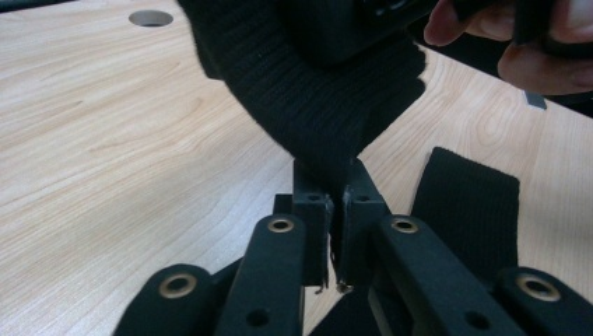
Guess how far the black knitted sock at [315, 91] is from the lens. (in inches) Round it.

Depth: 4in.

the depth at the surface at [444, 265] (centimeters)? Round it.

Depth: 6cm.

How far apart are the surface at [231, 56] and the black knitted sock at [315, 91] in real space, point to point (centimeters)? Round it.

approx 3cm

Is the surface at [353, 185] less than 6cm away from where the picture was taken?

no

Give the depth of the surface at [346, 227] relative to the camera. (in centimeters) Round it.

8cm from the camera.

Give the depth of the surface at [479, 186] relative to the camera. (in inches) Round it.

I'd estimate 9in.

